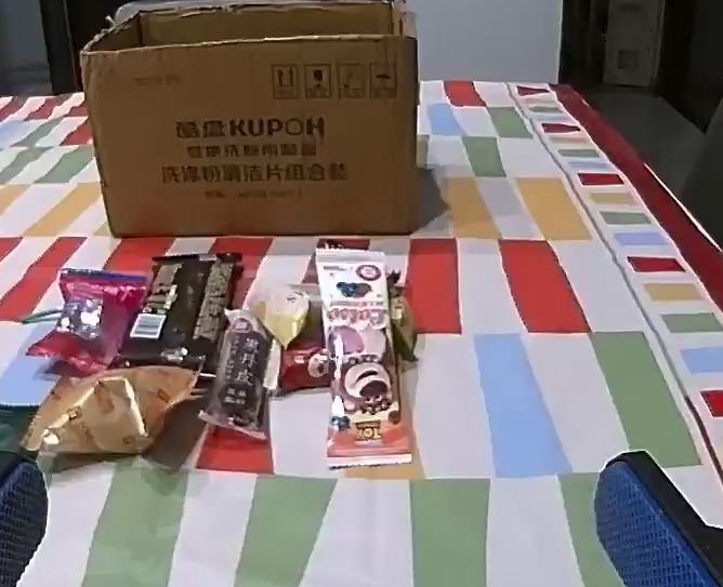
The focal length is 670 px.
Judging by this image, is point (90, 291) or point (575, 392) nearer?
point (575, 392)

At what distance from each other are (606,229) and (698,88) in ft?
10.533

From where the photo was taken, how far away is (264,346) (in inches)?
14.38

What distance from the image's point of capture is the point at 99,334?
1.197ft

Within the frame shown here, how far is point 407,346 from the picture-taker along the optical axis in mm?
370

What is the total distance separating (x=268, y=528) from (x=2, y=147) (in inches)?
24.86

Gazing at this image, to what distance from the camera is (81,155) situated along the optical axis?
0.664 metres

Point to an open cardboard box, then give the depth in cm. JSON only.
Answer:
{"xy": [259, 130], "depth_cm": 44.8}

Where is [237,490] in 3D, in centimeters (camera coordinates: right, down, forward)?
(-5.6, 9.1, 29.6)

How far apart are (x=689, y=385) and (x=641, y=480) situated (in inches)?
11.39

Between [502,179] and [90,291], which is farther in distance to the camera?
[502,179]

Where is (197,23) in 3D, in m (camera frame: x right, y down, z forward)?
(-0.142, -0.236, 0.538)

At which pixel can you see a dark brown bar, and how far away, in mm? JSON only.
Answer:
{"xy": [183, 308], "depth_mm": 392}

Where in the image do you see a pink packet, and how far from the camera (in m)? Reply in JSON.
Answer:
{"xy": [91, 319], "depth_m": 0.366}

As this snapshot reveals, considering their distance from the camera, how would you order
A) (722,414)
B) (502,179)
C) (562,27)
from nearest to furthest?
1. (722,414)
2. (502,179)
3. (562,27)

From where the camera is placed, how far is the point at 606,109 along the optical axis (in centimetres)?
317.8

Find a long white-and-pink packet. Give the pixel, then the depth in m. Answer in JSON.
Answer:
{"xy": [362, 368], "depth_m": 0.333}

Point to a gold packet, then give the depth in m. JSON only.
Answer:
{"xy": [107, 411], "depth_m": 0.298}

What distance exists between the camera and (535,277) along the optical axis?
0.447 m

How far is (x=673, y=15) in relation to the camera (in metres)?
3.221

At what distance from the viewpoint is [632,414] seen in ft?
1.095

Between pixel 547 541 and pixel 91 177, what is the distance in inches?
20.86
